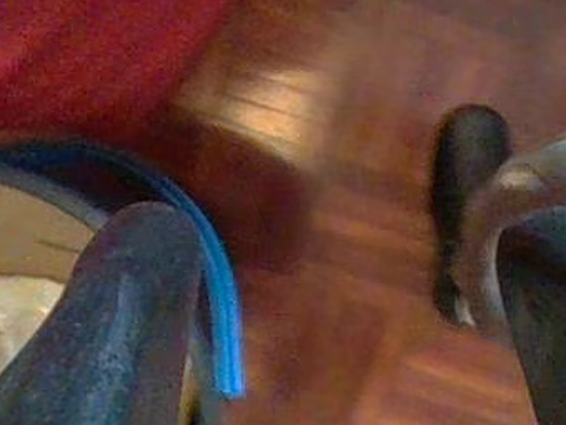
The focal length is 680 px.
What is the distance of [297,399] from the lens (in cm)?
65.7

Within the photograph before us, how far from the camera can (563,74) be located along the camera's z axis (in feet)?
1.944

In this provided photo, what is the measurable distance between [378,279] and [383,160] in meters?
0.113

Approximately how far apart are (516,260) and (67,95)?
14.33 inches

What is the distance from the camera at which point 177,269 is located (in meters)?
0.084

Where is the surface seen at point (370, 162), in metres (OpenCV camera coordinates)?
(0.081, -0.047, 0.622)

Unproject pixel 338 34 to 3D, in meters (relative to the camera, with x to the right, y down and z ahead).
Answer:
(0.050, -0.163, 0.606)

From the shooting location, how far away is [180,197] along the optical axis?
1.823 feet

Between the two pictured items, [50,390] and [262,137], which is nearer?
[50,390]

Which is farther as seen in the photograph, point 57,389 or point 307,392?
point 307,392

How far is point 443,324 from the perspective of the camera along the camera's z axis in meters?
0.638

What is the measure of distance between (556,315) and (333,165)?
545mm

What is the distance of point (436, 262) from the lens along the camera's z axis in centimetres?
62.5

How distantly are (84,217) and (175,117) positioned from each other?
276mm

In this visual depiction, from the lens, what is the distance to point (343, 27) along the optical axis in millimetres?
605

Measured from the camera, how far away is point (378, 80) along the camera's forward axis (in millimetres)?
610

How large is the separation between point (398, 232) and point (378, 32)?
7.35 inches

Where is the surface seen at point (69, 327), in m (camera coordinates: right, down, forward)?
(-0.021, 0.011, 0.066)

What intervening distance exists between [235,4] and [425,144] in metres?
0.217

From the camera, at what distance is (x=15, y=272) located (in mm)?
480

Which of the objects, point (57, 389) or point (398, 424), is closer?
point (57, 389)
